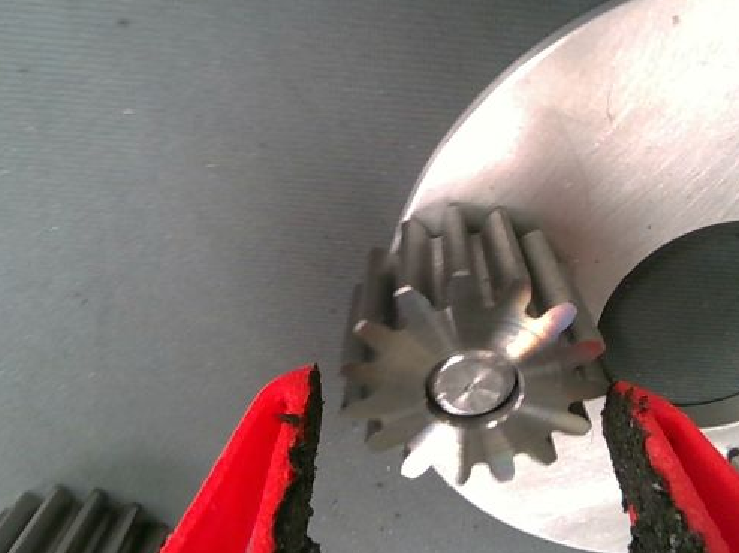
By my estimate, the point at [515, 100] is 9.4 cm from the camera.
The actual distance between the point at [555, 440] and the smaller gear at [471, 341] is close to 6.0 cm.
The camera's distance to the smaller gear at [471, 341] comes out to 8.7 cm.
Relative to the camera, the point at [346, 366] sits at a depth of 9.0 cm.
The point at [271, 94] lies at roughly 10.2 cm from the camera.
Along the camera's viewing axis, the point at [555, 440] is 13.3 cm out.
The direct distance between the point at [579, 345] and the point at [9, 69] works out to 10.6 cm.
